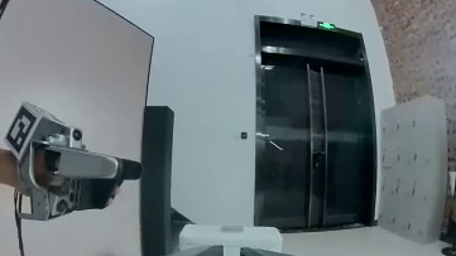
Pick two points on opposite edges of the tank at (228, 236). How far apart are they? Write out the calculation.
True span ≈ 35.7 cm
Opposite edges: (179, 235), (282, 239)
Span in pixels = sqrt((282 - 179)^2 + (239 - 235)^2) = 103 px
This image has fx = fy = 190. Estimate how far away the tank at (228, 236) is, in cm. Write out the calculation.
Depth = focal length * true span / span in pixels = 190 * 35.7 / 103 = 65.9 cm
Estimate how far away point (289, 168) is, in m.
2.690
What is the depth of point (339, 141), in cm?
273.0
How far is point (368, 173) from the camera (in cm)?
263.1
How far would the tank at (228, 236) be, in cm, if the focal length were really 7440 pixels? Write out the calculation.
Depth = focal length * true span / span in pixels = 7440 * 35.7 / 103 = 2578.7 cm
